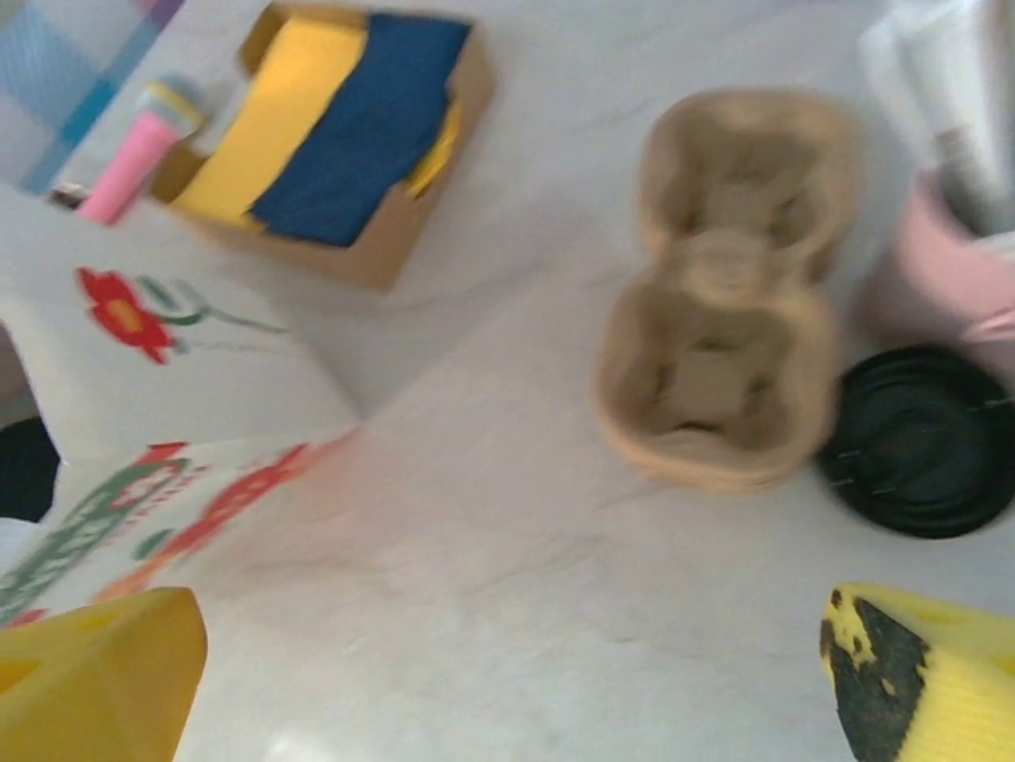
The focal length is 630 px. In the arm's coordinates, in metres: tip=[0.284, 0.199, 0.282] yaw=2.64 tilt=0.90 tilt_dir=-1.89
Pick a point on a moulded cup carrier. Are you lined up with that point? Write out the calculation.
Moulded cup carrier: at (722, 294)
Spot straight below the gripper: (622, 651)
Gap right in the image: about 0.068 m
Gap up in the image: about 0.158 m
Image right, in the arm's axes = (cos(yaw), sin(yaw)) = (cos(2.64), sin(2.64)) = (-0.877, 0.481)
Image up, in the arm's axes = (-sin(yaw), cos(yaw)) = (-0.481, -0.877)
Move = gap right * image right + gap up * image up = 0.068 * (-0.877, 0.481) + 0.158 * (-0.481, -0.877) = (-0.136, -0.106) m
Target = tip + move = (0.284, 0.199) + (-0.136, -0.106) = (0.148, 0.093) m
Distance to move = sqrt((-0.136)^2 + (-0.106)^2) = 0.172 m
Lined up (within 0.02 m)? 0.172 >= 0.02, so no
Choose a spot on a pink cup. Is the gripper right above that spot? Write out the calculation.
Pink cup: at (944, 278)
Spot straight below the gripper: (622, 651)
Gap right in the image: about 0.160 m
Gap up in the image: about 0.147 m
Image right, in the arm's axes = (cos(yaw), sin(yaw)) = (cos(2.64), sin(2.64)) = (-0.877, 0.481)
Image up, in the arm's axes = (-sin(yaw), cos(yaw)) = (-0.481, -0.877)
Move = gap right * image right + gap up * image up = 0.160 * (-0.877, 0.481) + 0.147 * (-0.481, -0.877) = (-0.211, -0.052) m
Target = tip + move = (0.284, 0.199) + (-0.211, -0.052) = (0.073, 0.147) m
Distance to move = sqrt((-0.211)^2 + (-0.052)^2) = 0.217 m
Lined up (within 0.02 m)? 0.217 >= 0.02, so no
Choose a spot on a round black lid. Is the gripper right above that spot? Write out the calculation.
Round black lid: at (920, 437)
Spot straight below the gripper: (622, 651)
Gap right in the image: about 0.157 m
Gap up in the image: about 0.094 m
Image right, in the arm's axes = (cos(yaw), sin(yaw)) = (cos(2.64), sin(2.64)) = (-0.877, 0.481)
Image up, in the arm's axes = (-sin(yaw), cos(yaw)) = (-0.481, -0.877)
Move = gap right * image right + gap up * image up = 0.157 * (-0.877, 0.481) + 0.094 * (-0.481, -0.877) = (-0.183, -0.007) m
Target = tip + move = (0.284, 0.199) + (-0.183, -0.007) = (0.101, 0.192) m
Distance to move = sqrt((-0.183)^2 + (-0.007)^2) = 0.183 m
Lined up (within 0.02 m)? 0.183 >= 0.02, so no
